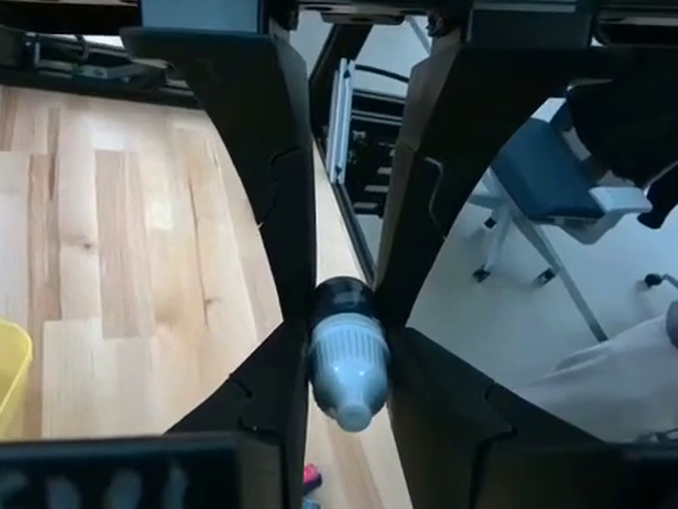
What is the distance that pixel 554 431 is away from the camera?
63mm

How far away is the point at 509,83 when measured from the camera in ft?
0.276

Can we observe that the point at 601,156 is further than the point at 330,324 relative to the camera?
Yes

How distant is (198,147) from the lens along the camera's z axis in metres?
0.549

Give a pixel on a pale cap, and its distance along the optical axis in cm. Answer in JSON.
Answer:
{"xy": [346, 364], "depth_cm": 8.9}

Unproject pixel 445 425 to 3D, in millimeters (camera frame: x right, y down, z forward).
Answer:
(16, 26, 75)

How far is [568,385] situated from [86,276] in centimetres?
95.4

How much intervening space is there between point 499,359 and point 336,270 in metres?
1.420

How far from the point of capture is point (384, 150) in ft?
2.442

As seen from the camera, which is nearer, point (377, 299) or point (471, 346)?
point (377, 299)

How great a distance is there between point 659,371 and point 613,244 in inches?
75.48

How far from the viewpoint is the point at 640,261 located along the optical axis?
2.606m

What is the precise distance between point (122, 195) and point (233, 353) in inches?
7.76

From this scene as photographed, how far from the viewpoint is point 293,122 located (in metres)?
0.093

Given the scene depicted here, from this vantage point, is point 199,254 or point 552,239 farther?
point 552,239

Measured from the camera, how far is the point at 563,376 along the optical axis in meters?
1.032

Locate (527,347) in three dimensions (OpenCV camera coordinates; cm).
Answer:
(71.5, 35.7, 187.3)

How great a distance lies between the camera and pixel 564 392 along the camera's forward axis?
1.018 metres
